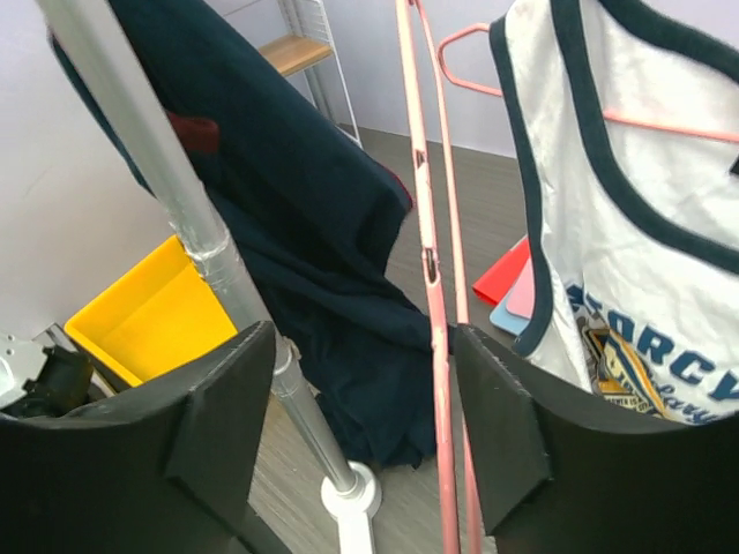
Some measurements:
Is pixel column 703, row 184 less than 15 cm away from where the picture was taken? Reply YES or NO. NO
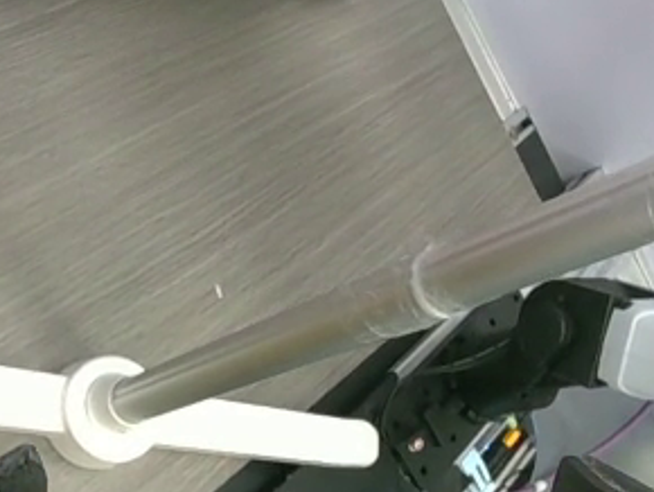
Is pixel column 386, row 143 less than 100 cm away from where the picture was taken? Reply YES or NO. YES
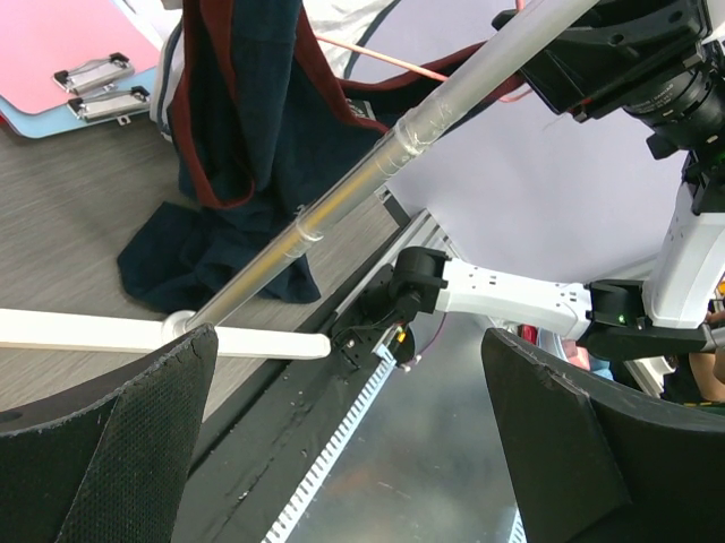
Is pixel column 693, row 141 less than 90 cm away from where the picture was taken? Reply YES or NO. YES
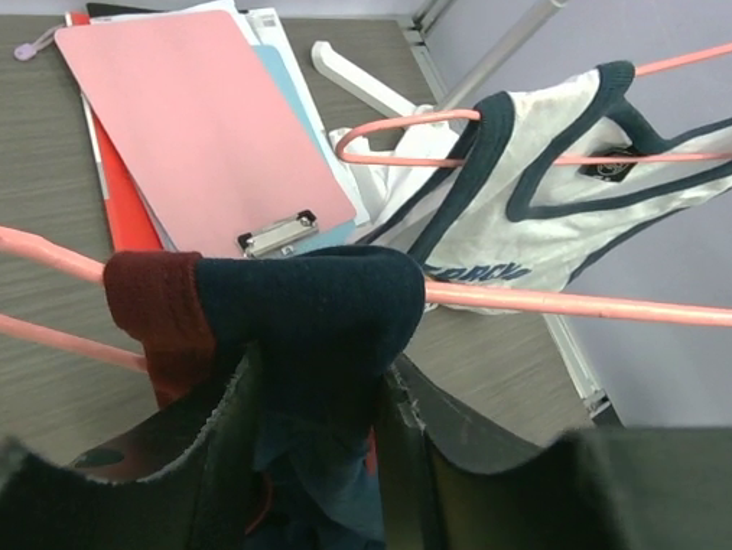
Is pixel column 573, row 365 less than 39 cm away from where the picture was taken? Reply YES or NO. NO
